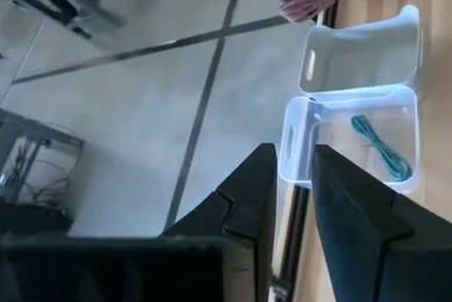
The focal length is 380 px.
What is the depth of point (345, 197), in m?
0.075
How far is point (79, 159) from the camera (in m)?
2.875
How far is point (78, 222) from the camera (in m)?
2.514
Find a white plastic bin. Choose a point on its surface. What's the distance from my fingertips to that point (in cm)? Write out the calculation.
Where the fingertips would meet: at (297, 168), depth ~ 11.0 cm
White plastic bin: at (318, 118), depth ~ 65.1 cm
Forward = object depth - fingertip depth = 65.1 - 11.0 = 54.1 cm
Right of the fingertips ~ 8.7 cm
Down from the fingertips ~ 0.8 cm
Distance = sqrt(forward**2 + right**2 + down**2) = sqrt(54.1**2 + 8.7**2 + 0.8**2) = 54.8 cm
